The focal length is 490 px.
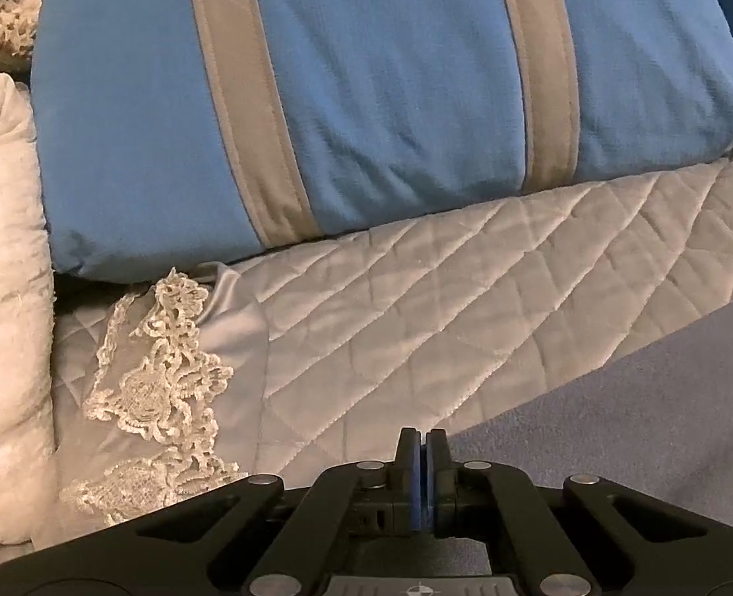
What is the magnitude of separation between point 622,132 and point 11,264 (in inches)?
16.97

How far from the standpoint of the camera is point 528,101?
30.8 cm

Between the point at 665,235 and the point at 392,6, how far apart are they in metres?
0.234

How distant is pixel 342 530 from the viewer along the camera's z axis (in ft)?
0.255

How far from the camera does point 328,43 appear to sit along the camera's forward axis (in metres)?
0.294

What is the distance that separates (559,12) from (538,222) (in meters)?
0.155

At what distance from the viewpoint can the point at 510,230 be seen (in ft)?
1.059

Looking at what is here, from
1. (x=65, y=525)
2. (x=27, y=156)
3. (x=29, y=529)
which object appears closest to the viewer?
(x=65, y=525)

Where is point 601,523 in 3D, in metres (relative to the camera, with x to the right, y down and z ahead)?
(0.039, 0.038, 0.070)

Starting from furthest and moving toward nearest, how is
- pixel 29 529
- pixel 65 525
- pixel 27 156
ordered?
pixel 27 156
pixel 29 529
pixel 65 525

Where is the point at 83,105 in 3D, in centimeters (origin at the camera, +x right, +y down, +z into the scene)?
(-20.9, -14.1, 29.6)

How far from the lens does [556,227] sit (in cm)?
31.5

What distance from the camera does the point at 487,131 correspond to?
0.318 meters

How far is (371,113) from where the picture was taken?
0.311m

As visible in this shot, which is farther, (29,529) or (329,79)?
(329,79)

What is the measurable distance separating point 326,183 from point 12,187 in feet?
0.747

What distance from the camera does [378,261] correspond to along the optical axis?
0.335 m

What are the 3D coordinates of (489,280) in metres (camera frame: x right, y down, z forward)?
(0.074, -0.011, 0.289)

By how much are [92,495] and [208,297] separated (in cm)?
16.0

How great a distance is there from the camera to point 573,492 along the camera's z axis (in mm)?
85

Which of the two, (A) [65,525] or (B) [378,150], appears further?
(B) [378,150]

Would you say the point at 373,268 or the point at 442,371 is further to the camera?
the point at 373,268

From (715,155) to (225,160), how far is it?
375 mm
